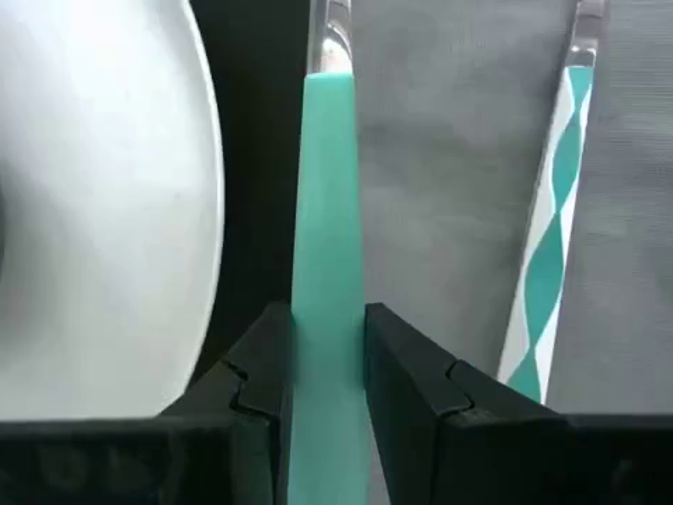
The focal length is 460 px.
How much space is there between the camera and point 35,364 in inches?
7.04

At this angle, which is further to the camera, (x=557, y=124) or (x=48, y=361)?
(x=48, y=361)

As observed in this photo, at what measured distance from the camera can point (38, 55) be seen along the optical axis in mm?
157

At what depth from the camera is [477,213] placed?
139mm

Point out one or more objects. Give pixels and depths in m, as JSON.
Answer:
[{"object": "plain mint-green handle", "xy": [324, 211], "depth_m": 0.099}, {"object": "fork", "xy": [551, 198], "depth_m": 0.131}]

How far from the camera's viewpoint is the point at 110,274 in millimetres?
166

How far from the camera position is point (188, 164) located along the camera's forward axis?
0.14 metres

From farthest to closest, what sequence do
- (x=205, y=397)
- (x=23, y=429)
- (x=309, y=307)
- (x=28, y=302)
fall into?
(x=28, y=302), (x=309, y=307), (x=205, y=397), (x=23, y=429)

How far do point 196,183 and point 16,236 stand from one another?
0.09 meters

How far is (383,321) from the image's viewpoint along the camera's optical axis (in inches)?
3.65

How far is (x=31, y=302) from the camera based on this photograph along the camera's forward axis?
176mm

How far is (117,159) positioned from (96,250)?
37mm

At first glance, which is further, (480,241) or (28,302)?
(28,302)

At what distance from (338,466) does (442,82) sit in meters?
0.11

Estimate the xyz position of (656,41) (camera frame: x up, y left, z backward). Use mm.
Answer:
(54, -82, -125)

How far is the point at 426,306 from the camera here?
0.477ft

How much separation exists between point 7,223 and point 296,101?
0.424 ft

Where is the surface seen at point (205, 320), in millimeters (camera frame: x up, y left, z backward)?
(-21, 41, -140)
